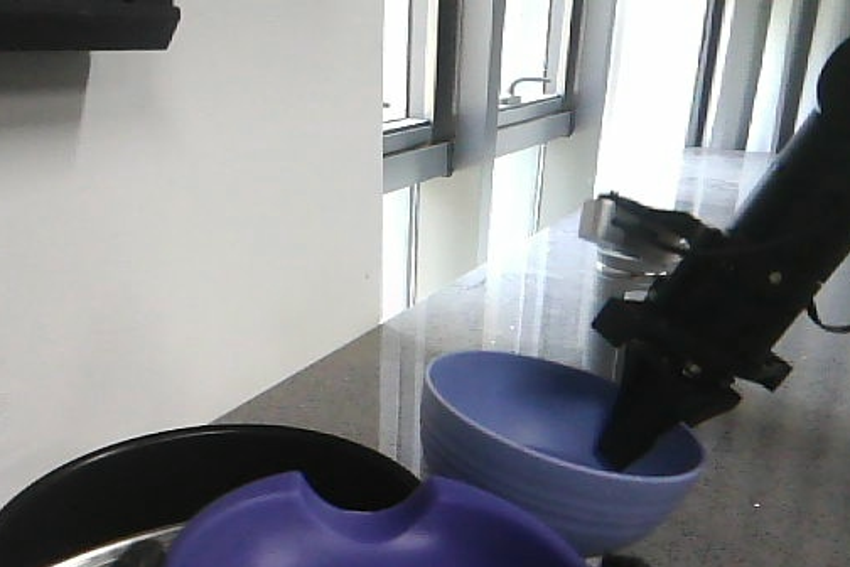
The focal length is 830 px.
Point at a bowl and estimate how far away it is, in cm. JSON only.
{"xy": [513, 422], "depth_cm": 47.7}
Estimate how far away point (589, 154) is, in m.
2.302
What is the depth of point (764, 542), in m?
0.560
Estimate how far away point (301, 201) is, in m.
0.741
